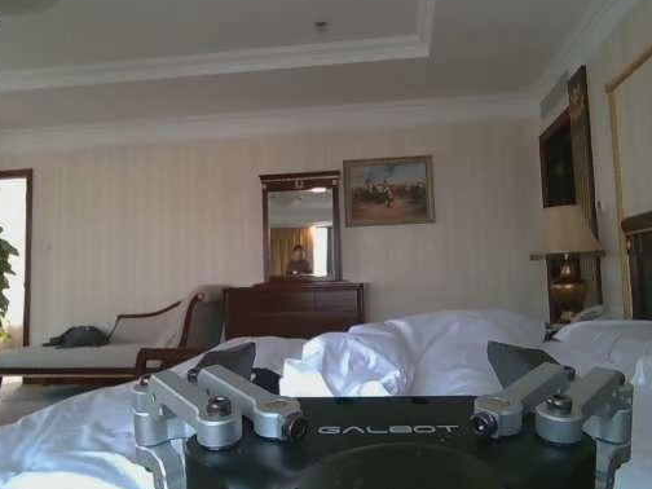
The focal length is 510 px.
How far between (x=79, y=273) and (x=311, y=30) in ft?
10.513

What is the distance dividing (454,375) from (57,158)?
16.294ft

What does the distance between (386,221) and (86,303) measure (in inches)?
115.17

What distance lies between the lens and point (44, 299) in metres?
4.949

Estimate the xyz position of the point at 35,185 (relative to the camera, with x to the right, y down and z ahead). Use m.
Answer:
(-2.837, -0.578, 5.044)

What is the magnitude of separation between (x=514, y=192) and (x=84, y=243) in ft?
13.151

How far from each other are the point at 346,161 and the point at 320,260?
93.0 centimetres

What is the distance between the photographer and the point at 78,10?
311.0cm

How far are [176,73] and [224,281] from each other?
1.848 m

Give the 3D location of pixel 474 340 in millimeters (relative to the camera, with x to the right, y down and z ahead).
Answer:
(407, 265, 1389)

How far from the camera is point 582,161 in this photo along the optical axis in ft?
10.730

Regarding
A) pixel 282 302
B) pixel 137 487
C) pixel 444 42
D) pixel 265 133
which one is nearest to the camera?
pixel 137 487

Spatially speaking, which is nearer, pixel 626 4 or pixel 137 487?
pixel 137 487

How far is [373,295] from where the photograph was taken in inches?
177.07

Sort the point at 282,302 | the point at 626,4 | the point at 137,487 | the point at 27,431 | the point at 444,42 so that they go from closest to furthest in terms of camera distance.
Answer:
the point at 137,487 < the point at 27,431 < the point at 626,4 < the point at 444,42 < the point at 282,302

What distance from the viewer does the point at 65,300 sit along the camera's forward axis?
4.919 metres

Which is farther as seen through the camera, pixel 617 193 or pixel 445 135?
pixel 445 135

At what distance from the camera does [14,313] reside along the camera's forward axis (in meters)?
5.477

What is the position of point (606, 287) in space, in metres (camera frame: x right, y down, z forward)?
(1.722, 0.267, 3.061)

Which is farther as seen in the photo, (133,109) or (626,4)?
(133,109)

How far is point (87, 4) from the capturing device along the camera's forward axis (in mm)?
3030

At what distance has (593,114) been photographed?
122.57 inches

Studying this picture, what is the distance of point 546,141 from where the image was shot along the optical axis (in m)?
4.135
